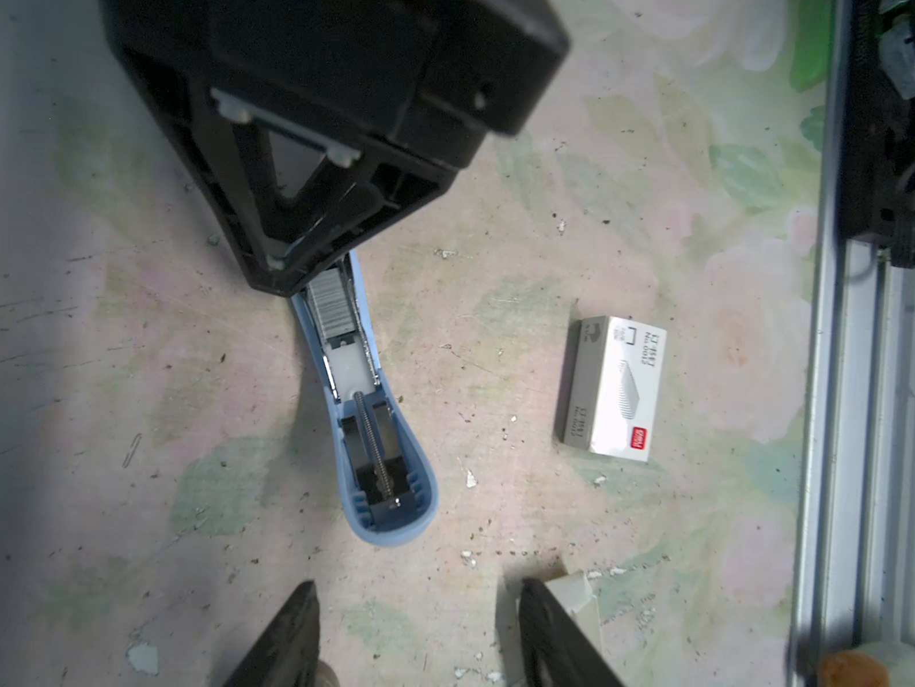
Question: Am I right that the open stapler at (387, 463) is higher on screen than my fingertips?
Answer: Yes

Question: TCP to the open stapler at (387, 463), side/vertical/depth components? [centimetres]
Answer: Left by 0.9 centimetres, up by 0.3 centimetres and forward by 4.4 centimetres

